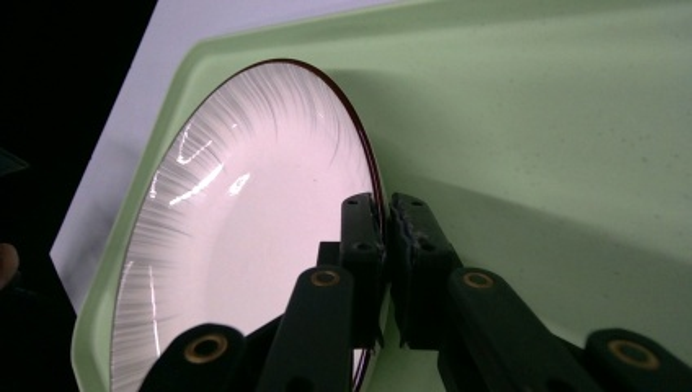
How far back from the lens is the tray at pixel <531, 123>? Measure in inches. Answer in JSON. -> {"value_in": 4.3}
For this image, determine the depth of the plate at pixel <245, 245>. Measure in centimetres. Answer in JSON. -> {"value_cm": 18.4}
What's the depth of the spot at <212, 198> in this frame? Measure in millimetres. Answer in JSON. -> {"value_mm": 206}
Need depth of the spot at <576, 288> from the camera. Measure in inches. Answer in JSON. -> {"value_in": 3.6}
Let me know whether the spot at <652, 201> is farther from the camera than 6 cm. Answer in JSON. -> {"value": true}
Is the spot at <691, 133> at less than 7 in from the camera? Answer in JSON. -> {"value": true}
